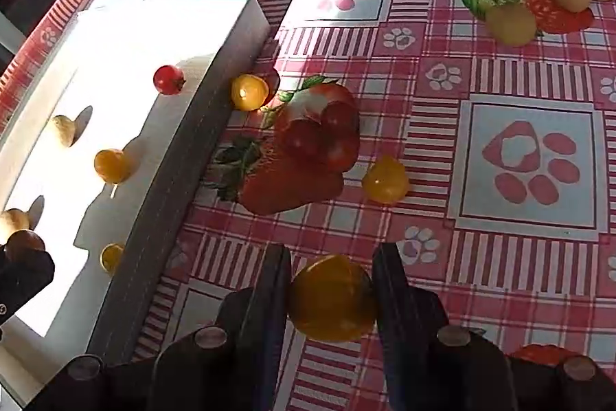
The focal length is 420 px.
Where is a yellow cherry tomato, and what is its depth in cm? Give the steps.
Position in the image: (386, 185)
Opposite edges: (370, 199), (403, 165)
Size in pixels = sqrt((403 - 370)^2 + (199 - 165)^2) = 47 px
True size: about 2.1 cm
Depth = focal length * true size / size in pixels = 420 * 2.1 / 47 = 18.8 cm
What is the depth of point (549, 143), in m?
0.182
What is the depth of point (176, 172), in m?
0.211
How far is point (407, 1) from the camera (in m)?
0.255
